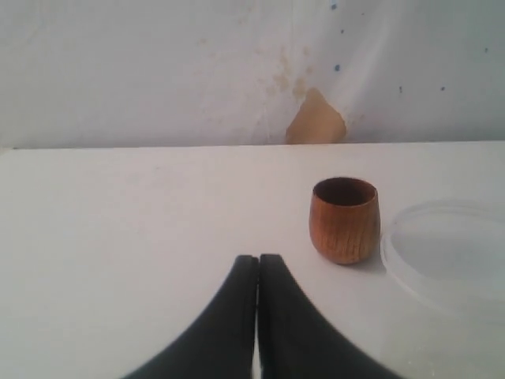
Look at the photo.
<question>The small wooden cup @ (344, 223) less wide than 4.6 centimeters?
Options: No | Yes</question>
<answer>No</answer>
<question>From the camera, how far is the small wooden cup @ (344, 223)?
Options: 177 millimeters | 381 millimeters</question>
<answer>381 millimeters</answer>
